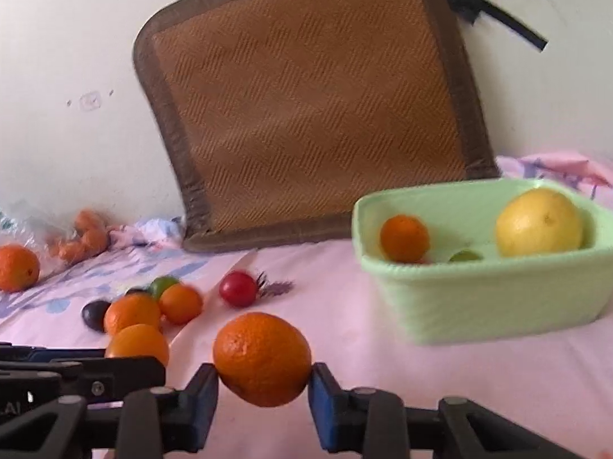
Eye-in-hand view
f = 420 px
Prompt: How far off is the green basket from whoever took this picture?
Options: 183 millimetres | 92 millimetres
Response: 183 millimetres

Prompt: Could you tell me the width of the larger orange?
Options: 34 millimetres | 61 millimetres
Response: 34 millimetres

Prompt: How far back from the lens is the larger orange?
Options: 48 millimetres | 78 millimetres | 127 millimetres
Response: 127 millimetres

